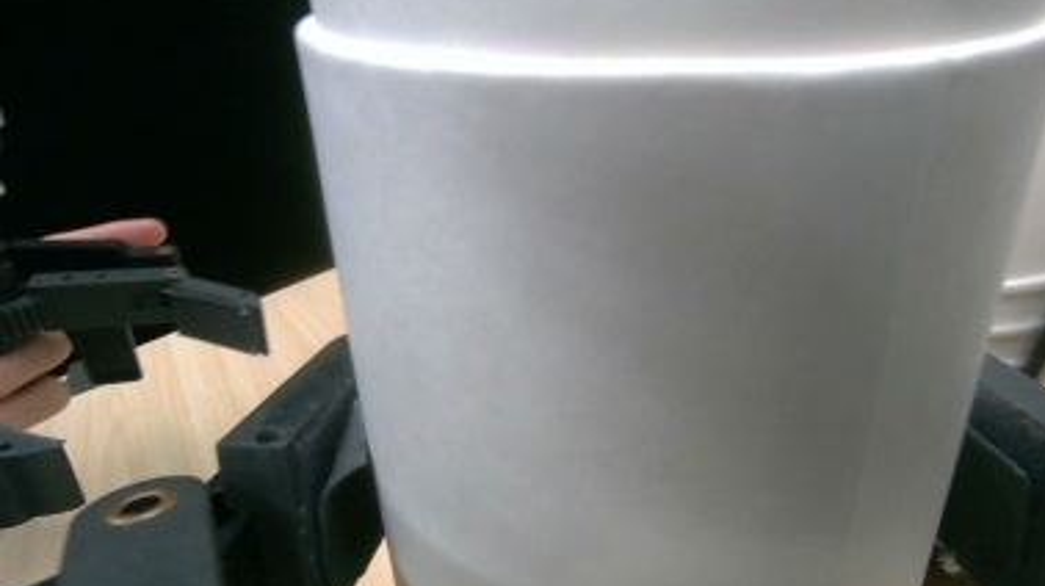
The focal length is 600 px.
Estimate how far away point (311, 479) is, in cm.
6.6
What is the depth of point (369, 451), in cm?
7.1
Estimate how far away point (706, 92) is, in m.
0.035
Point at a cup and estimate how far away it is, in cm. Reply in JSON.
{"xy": [692, 341], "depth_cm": 4.2}
